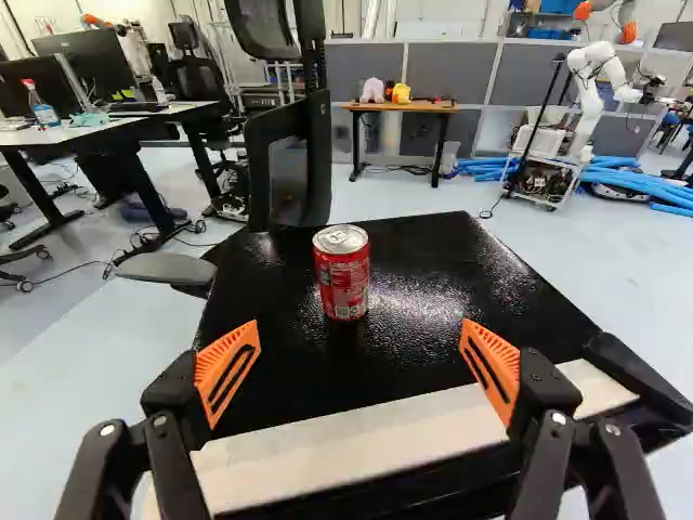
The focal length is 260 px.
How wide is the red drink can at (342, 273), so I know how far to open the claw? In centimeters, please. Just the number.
6
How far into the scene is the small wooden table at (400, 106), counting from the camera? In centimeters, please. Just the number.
224
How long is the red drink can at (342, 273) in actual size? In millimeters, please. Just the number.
108
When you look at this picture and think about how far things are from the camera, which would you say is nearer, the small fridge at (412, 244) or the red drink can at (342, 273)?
red drink can
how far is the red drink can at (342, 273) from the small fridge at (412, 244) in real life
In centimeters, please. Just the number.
22
